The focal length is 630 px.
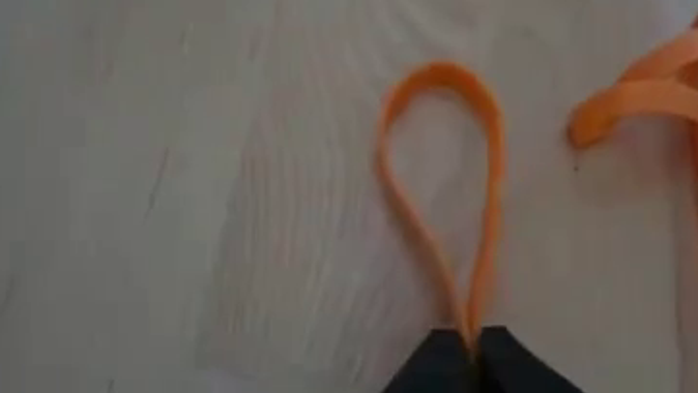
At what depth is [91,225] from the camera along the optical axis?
0.10 meters

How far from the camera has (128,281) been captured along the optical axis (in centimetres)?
9.8

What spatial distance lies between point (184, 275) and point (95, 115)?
1.28 inches

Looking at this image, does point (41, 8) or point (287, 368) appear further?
point (41, 8)

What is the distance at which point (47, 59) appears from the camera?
0.373ft

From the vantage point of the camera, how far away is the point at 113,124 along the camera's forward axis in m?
0.11

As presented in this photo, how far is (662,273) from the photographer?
10.1 centimetres

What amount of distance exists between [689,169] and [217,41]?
0.09 meters

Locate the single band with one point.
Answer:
(459, 314)

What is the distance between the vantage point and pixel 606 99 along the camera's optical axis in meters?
0.11

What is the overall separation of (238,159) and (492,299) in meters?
0.05

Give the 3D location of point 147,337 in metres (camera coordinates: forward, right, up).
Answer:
(0.094, -0.029, -0.021)

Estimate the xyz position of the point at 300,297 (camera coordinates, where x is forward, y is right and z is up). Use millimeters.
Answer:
(98, -7, -16)

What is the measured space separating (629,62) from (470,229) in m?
0.05

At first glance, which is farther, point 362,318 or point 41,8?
point 41,8

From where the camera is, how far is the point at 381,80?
0.375 ft

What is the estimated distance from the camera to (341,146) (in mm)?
109
